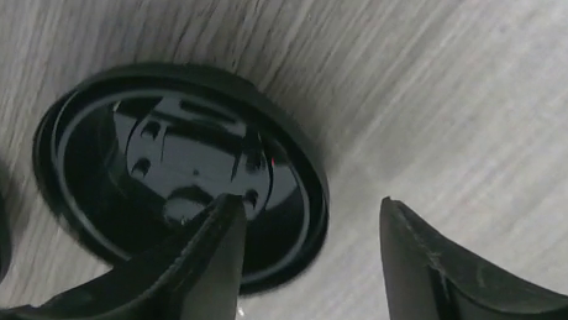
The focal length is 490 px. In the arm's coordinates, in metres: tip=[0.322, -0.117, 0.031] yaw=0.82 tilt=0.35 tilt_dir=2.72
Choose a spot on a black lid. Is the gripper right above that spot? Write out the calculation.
Black lid: at (138, 148)
Where the gripper would land: (311, 207)
Offset right in the image ≈ -0.057 m
Offset up in the image ≈ 0.011 m
Image right, in the arm's axes = (cos(yaw), sin(yaw)) = (cos(0.82), sin(0.82)) = (0.682, 0.731)
Image up, in the arm's axes = (-sin(yaw), cos(yaw)) = (-0.731, 0.682)
Move = offset right × image right + offset up × image up = -0.057 × (0.682, 0.731) + 0.011 × (-0.731, 0.682) = (-0.047, -0.034) m
Target = tip + move = (0.322, -0.117) + (-0.047, -0.034) = (0.275, -0.151) m
Length of the move = √((-0.047)² + (-0.034)²) = 0.058 m
Lined up (within 0.02 m)? 0.058 ≥ 0.02, so no
